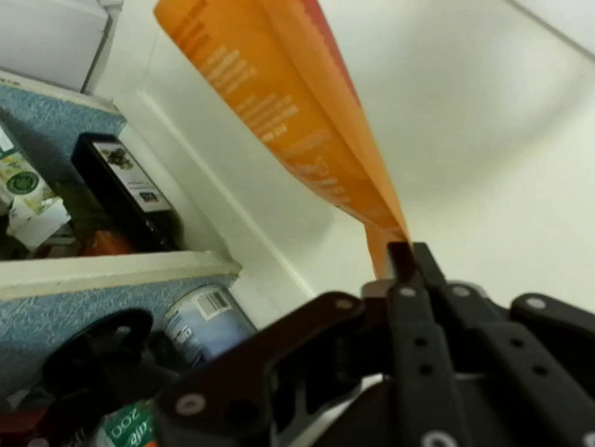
### Checking: how far is the can at [207, 326] from my camera right now? I need it in meters.
0.520

### How far does the camera sit from the surface at [144, 70]? I need it in meters.
0.613

### How far apart, point to point, are the surface at [144, 70] and the surface at [214, 237]? I need it in meters.
0.240

### What is the distance between the camera and the surface at [562, 372]? I need it in meters.
0.085

### closer one? the surface at [12, 339] / the surface at [195, 191]
surface at [12, 339]

